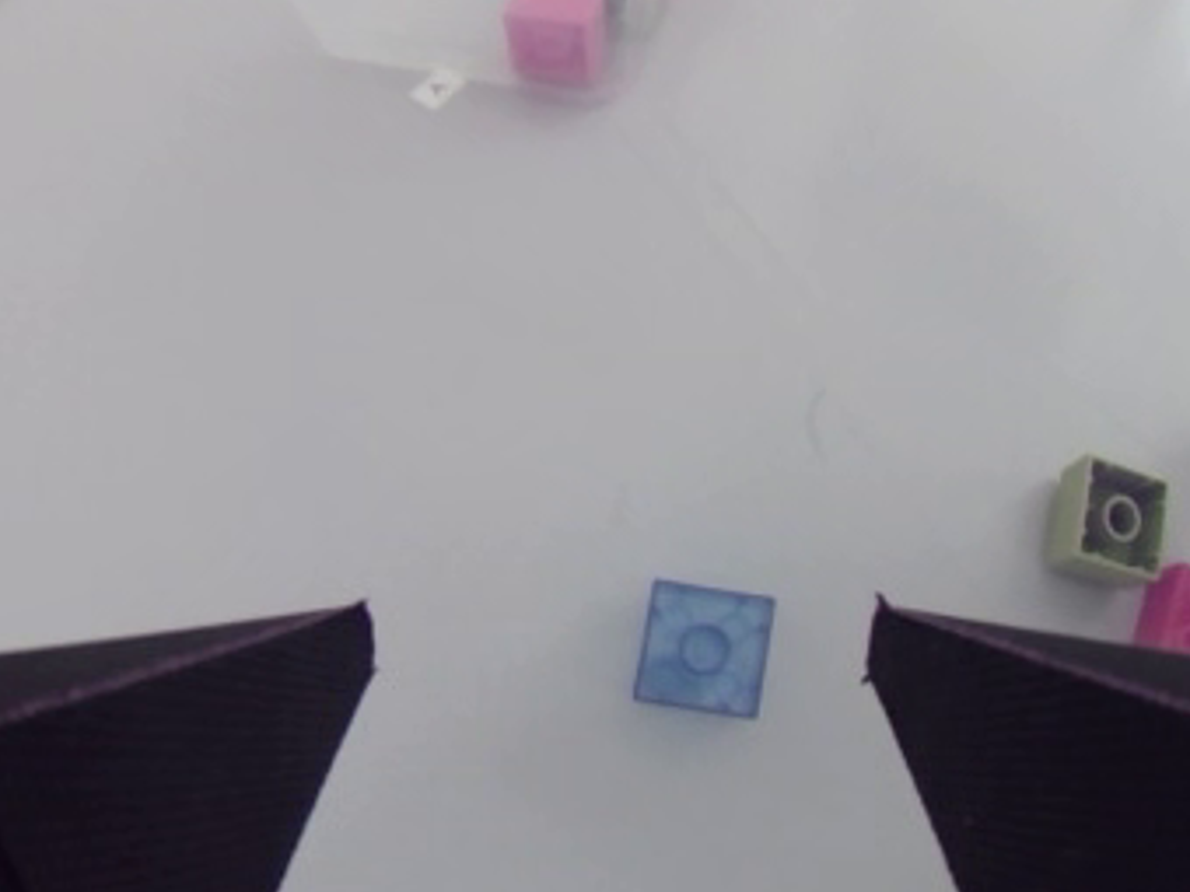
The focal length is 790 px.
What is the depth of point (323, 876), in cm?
19.2
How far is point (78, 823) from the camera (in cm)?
4.5
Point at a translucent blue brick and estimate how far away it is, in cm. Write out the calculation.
Position in the image: (708, 624)
Endpoints: (694, 709), (714, 588)
Size in the image = sqrt((714 - 694)^2 + (709 - 588)^2) = 123 px
Physical size: about 3.1 cm
Distance from the camera = focal length * physical size / size in the image = 790 * 3.1 / 123 = 19.9 cm
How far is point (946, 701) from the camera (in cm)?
8.4
